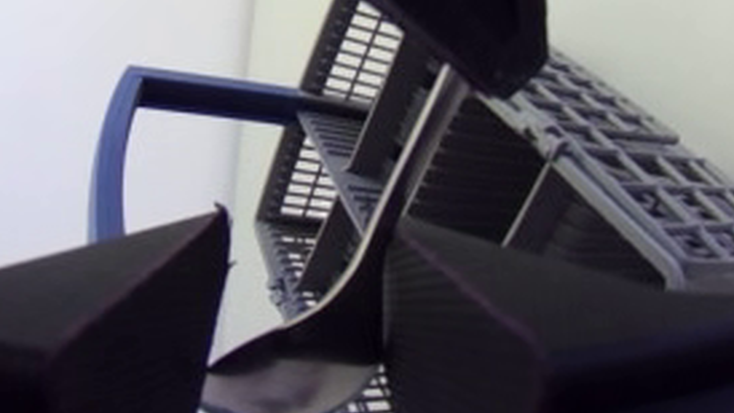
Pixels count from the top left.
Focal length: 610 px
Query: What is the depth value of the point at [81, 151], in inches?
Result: 27.2 inches.
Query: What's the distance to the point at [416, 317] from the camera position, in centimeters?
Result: Looks like 8.5 centimeters.
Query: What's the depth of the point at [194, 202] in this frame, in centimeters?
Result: 75.9 centimeters, roughly.
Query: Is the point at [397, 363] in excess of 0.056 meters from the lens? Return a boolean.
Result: true
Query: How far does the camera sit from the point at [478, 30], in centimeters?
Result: The camera is 7.8 centimeters from the point at [478, 30].
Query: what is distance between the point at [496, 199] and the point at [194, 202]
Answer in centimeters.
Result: Just about 59.1 centimeters.
